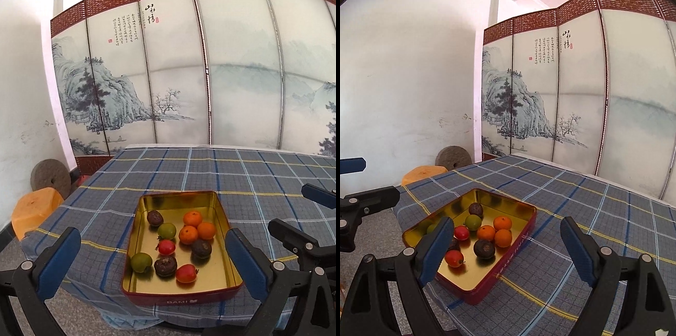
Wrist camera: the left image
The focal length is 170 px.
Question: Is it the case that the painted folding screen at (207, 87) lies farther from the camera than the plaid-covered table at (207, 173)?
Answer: yes

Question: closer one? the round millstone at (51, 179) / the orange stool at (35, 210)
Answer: the orange stool

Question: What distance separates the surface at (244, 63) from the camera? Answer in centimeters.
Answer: 82.1 cm

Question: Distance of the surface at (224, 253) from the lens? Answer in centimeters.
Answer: 27.9 cm

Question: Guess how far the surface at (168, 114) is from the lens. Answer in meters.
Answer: 1.238 m

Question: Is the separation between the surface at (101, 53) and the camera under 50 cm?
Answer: no

